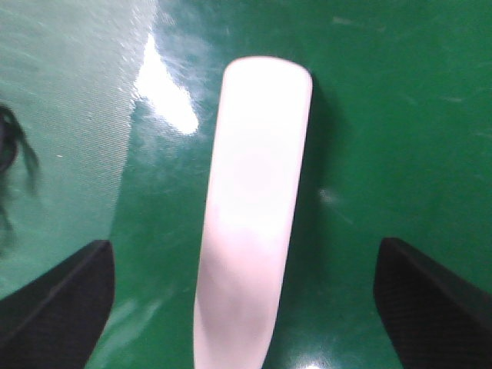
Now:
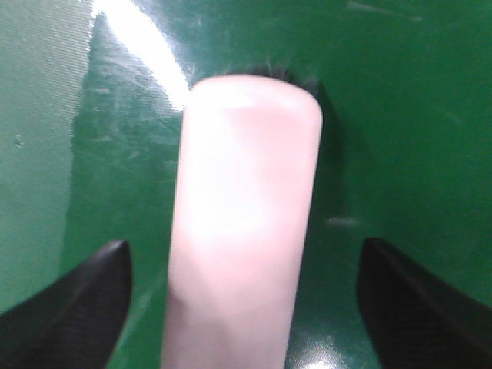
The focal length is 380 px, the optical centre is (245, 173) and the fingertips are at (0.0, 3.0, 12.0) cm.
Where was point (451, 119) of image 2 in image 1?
[408, 101]
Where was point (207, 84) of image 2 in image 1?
[237, 63]
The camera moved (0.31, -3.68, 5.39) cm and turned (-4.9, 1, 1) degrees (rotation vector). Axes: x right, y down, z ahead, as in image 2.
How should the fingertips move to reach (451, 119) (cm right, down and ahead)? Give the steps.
In image 1: (408, 101)
Lens distortion: small
Without the rotation = (408, 101) rotated by (4.9, -1, -1) degrees = (402, 65)
Shift in y = 65 - 119 = -54 px
Pixels from centre = 65 - 173 = -108 px
Depth = (focal length * move down - pixels from centre * move ahead) / shift = (380 * (-3.68) - (-108) * 5.39) / (-54) = (-1398.4 - (-582.12)) / (-54) = -816.28 / (-54) = 15.1 cm
Right of the camera = (x - centre x) * depth / focal length = (451 - 245) * 15.1 / 380 = 8.2 cm
Down from the camera = (y - centre y) * depth / focal length = (119 - 173) * 15.1 / 380 = -2.1 cm
From the fingertips = (right, down, depth) - fingertips = (8.2, -2.1, 15.1) - (0.0, 3.0, 12.0) = (8.2, -5.1, 3.1) cm
Would the fingertips close on that exact spot? no
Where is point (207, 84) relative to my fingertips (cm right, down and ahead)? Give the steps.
In image 1: (237, 63)
Lens distortion: small
Without the rotation = (237, 63) rotated by (4.9, -1, -1) degrees = (228, 27)
Shift in y = 27 - 84 = -57 px
Pixels from centre = 27 - 173 = -146 px
Depth = (focal length * move down - pixels from centre * move ahead) / shift = (380 * (-3.68) - (-146) * 5.39) / (-57) = (-1398.4 - (-786.94)) / (-57) = -611.46 / (-57) = 10.7 cm
Right of the camera = (x - centre x) * depth / focal length = (207 - 245) * 10.7 / 380 = -1.1 cm
Down from the camera = (y - centre y) * depth / focal length = (84 - 173) * 10.7 / 380 = -2.5 cm
From the fingertips = (right, down, depth) - fingertips = (-1.1, -2.5, 10.7) - (0.0, 3.0, 12.0) = (-1.1, -5.5, -1.3) cm
Would the fingertips close on that exact spot? no
